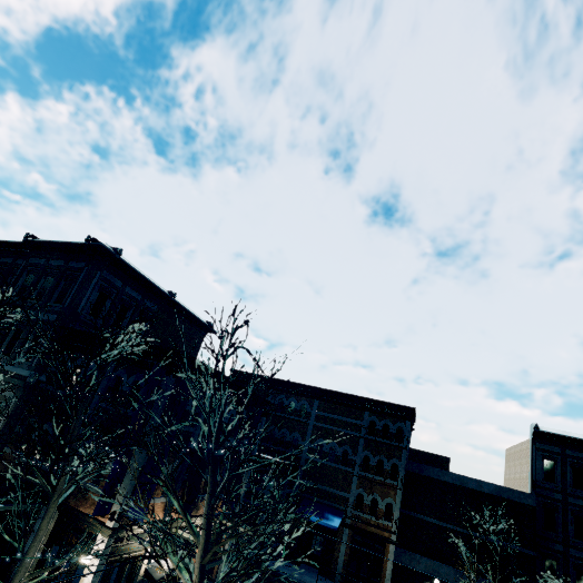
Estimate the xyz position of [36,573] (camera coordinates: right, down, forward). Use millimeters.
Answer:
(-6777, 7494, 9087)

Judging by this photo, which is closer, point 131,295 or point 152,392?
point 152,392

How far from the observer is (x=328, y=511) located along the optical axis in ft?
79.2

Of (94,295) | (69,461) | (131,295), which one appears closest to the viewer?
(69,461)

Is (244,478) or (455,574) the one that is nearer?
(244,478)

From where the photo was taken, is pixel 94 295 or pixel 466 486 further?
pixel 466 486

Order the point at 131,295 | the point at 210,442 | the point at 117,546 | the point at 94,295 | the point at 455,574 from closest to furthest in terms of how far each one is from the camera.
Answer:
1. the point at 210,442
2. the point at 117,546
3. the point at 94,295
4. the point at 131,295
5. the point at 455,574

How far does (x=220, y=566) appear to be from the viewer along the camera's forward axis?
19.0 m

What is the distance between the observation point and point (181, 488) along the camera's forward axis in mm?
15294

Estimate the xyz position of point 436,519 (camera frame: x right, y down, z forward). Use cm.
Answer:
(1007, 1592, 2465)

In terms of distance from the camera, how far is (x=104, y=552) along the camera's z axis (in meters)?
11.5

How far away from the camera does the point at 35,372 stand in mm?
15780

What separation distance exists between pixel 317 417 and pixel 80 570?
1703cm

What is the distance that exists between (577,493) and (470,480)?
22.2ft

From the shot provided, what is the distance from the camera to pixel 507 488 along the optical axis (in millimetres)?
24090

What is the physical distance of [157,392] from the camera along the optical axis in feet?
43.8

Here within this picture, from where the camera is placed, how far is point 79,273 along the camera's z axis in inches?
719

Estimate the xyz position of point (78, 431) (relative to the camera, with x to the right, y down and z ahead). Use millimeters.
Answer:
(-6296, 4144, 10245)

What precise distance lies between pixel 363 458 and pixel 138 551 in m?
16.7

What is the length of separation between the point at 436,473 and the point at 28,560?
82.3 ft

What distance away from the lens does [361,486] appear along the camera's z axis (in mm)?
24740

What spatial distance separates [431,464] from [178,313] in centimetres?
2453

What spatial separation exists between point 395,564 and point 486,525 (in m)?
8.76
